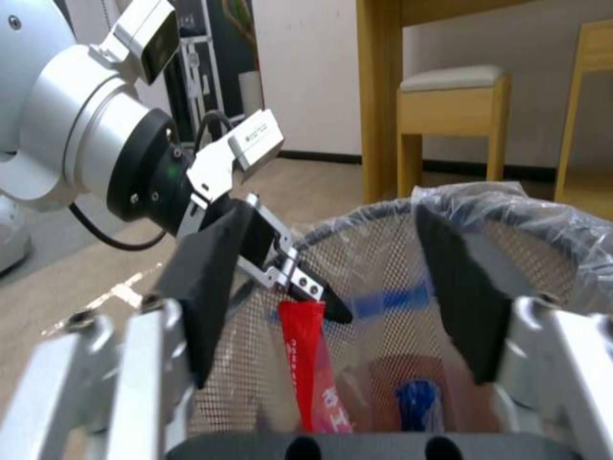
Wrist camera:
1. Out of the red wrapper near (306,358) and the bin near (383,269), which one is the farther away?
The bin
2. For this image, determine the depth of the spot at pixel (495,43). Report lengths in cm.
~138.2 centimetres
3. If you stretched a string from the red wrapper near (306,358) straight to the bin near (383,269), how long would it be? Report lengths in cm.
~8.7 centimetres
